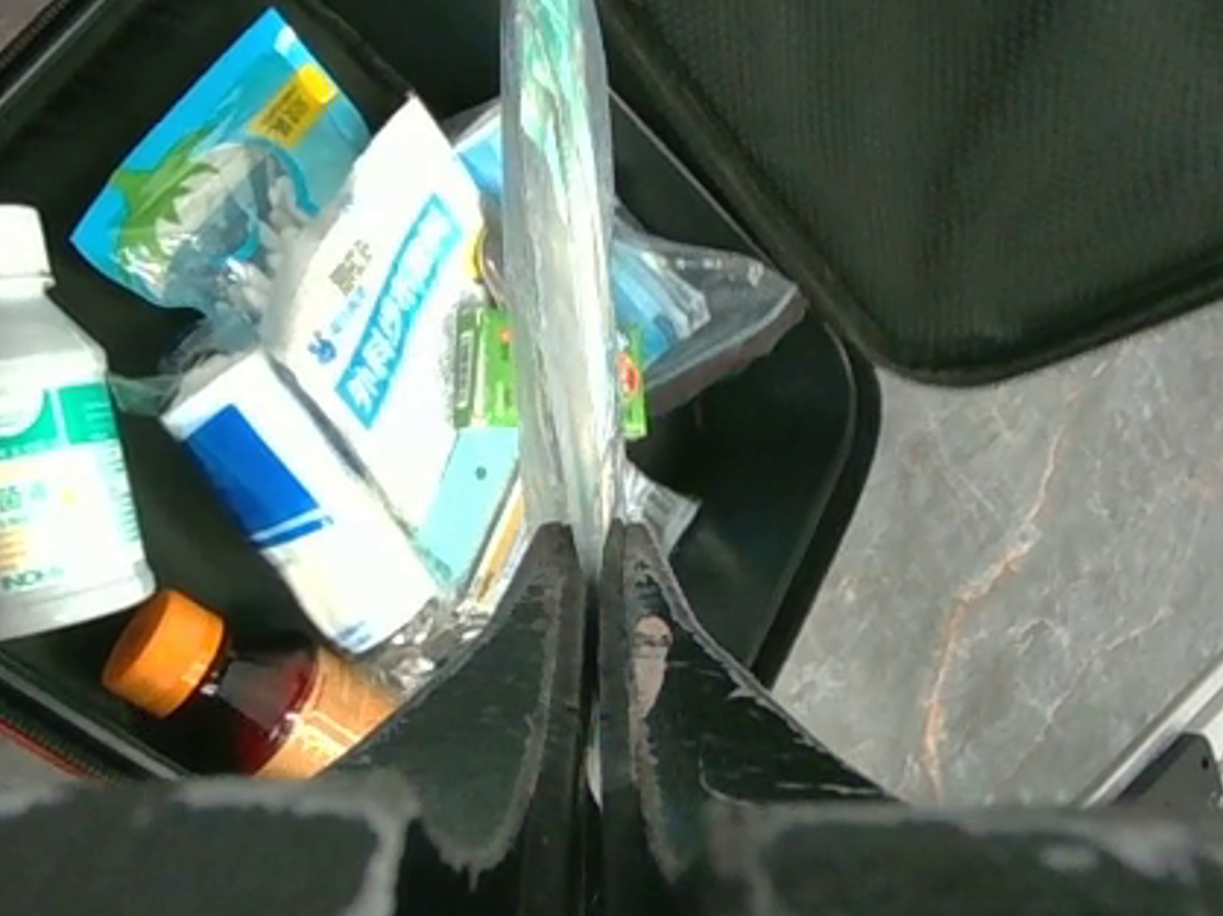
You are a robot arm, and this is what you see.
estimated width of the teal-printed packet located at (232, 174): 0.046m
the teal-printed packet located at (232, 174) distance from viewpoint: 0.349m
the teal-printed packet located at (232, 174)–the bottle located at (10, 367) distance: 0.088m
